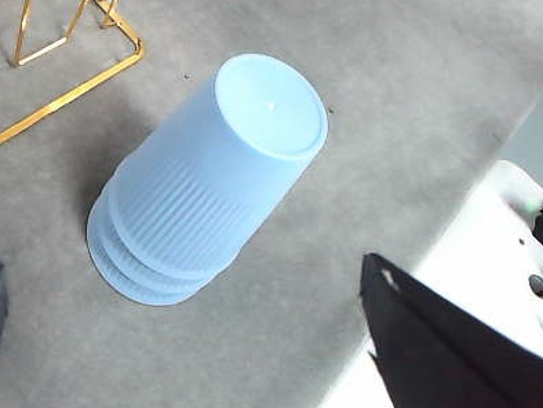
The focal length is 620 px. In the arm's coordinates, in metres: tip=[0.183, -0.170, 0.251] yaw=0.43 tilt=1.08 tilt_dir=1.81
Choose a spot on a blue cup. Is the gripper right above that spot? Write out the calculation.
Blue cup: at (185, 200)
Spot straight below the gripper: below the picture
Offset right in the picture ≈ 0.043 m
Offset up in the picture ≈ 0.103 m
Picture right, in the arm's axes = (cos(yaw), sin(yaw)) = (cos(0.43), sin(0.43)) = (0.909, 0.417)
Picture up, in the arm's axes = (-sin(yaw), cos(yaw)) = (-0.417, 0.909)
Move = offset right × picture right + offset up × picture up = 0.043 × (0.909, 0.417) + 0.103 × (-0.417, 0.909) = (-0.004, 0.112) m
Goal = tip + move = (0.183, -0.170) + (-0.004, 0.112) = (0.179, -0.058) m
Distance to move = √((-0.004)² + 0.112²) = 0.112 m
Lined up (within 0.02 m)? 0.112 ≥ 0.02, so no
